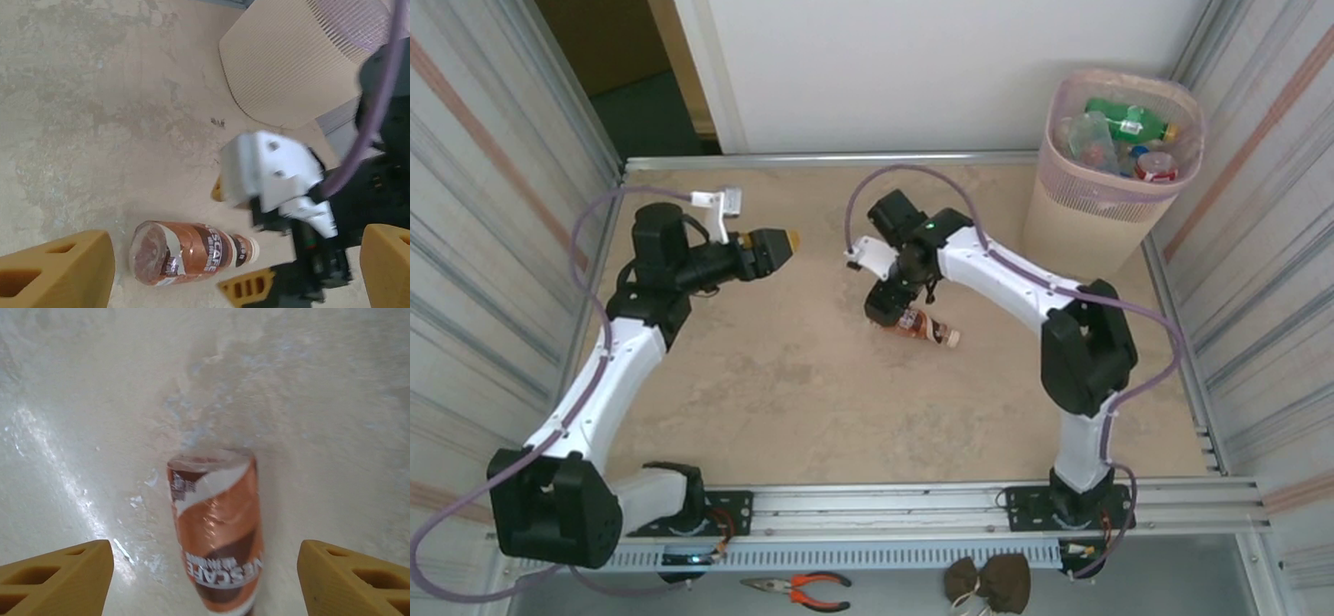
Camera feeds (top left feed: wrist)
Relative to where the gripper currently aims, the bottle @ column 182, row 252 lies 47 millimetres to the left and 185 millimetres down.
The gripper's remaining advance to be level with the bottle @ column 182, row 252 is 165 millimetres.
